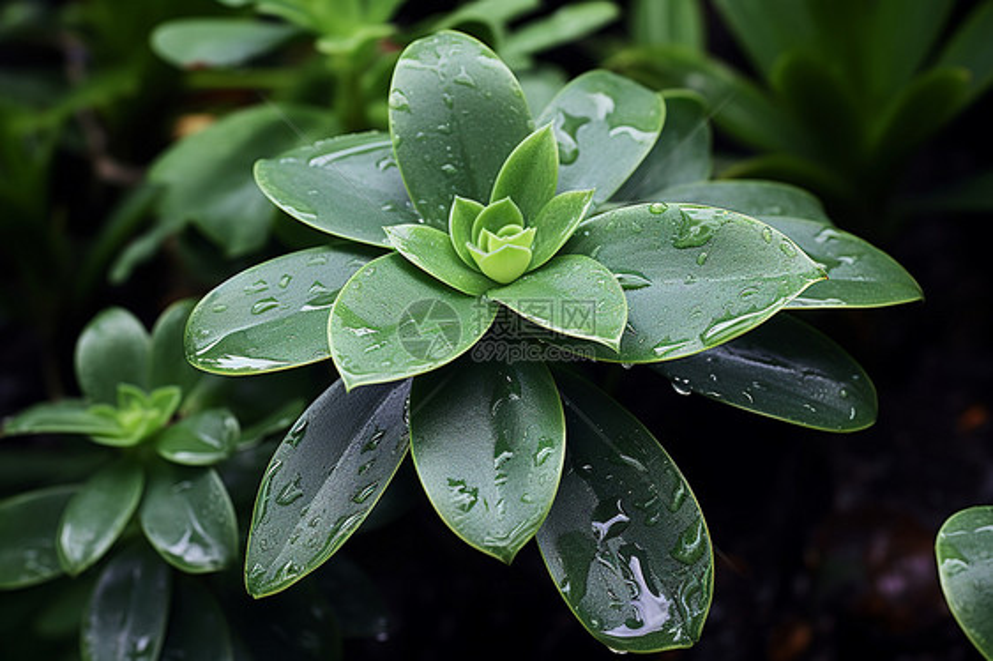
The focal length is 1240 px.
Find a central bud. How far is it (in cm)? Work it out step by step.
Position in the image: (500, 243)
Endpoints: (499, 200), (504, 283)
Apparent size = √((504 − 499)² + (283 − 200)²) = 83 px
Actual size ≈ 1.8 cm
Depth = focal length × actual size / apparent size = 1240 × 1.8 / 83 = 26.9 cm
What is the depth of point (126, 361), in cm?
32.5
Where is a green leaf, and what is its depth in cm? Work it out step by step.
Position in the image: (626, 531)
Endpoints: (576, 379), (658, 651)
Apparent size = √((658 − 576)² + (651 − 379)²) = 284 px
Actual size ≈ 5.9 cm
Depth = focal length × actual size / apparent size = 1240 × 5.9 / 284 = 25.8 cm
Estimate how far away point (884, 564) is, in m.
0.348
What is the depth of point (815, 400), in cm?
27.1
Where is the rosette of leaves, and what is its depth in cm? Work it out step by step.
Position in the image: (511, 292)
Endpoints: (214, 292), (866, 382)
Apparent size = √((866 − 214)² + (382 − 292)²) = 658 px
Actual size ≈ 13.9 cm
Depth = focal length × actual size / apparent size = 1240 × 13.9 / 658 = 26.2 cm
